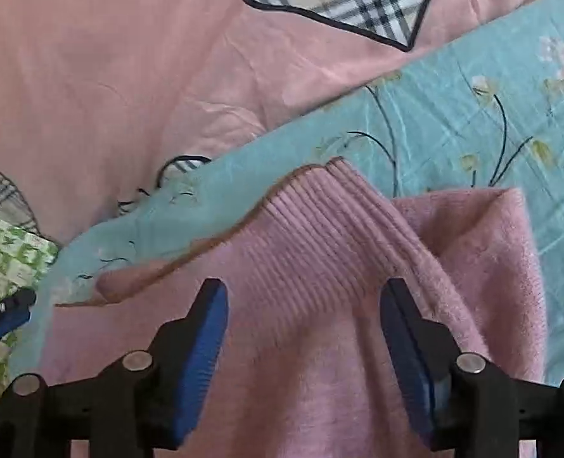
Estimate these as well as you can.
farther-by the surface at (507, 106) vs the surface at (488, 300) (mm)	40
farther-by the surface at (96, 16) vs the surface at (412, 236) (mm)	87
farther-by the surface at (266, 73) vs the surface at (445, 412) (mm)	230
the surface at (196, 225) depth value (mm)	320
